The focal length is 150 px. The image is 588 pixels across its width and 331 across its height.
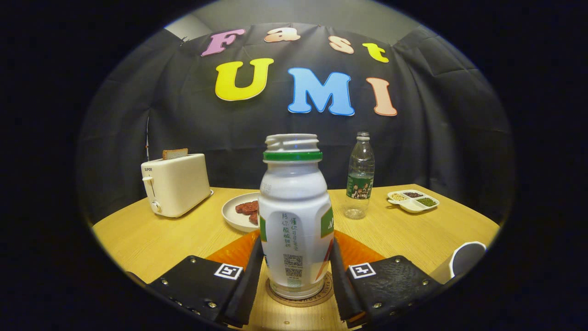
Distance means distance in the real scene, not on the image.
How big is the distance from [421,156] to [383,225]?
0.70m

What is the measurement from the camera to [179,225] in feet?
0.70

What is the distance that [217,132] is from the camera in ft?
1.93

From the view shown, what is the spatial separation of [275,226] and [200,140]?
2.270 ft

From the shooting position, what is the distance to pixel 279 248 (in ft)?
0.28

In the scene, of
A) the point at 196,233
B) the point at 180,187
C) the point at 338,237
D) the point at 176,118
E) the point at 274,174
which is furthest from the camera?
the point at 176,118

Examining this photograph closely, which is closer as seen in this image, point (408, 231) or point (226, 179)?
point (408, 231)

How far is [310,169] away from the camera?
0.09 meters

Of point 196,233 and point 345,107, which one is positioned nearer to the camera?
point 196,233

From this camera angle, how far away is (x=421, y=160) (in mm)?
666

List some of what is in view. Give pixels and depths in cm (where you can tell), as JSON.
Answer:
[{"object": "small white dish", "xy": [412, 201], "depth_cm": 35.8}, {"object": "round coaster", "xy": [302, 302]}, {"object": "cream toaster", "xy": [176, 188], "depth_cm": 24.2}, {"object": "white plate", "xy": [232, 214], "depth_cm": 26.9}, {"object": "orange mat", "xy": [356, 250], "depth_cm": 8.9}, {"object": "white juice bottle", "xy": [295, 215], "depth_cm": 8.1}]

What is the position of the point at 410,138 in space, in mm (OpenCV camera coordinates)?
(636, -214, 665)

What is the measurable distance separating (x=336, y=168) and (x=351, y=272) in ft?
2.10

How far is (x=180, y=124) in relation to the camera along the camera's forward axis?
542 millimetres

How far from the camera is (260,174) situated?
2.102 ft

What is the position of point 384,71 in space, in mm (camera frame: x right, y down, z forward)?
(524, -704, 600)

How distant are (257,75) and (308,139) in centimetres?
73.6

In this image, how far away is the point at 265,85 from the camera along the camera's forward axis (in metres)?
0.58
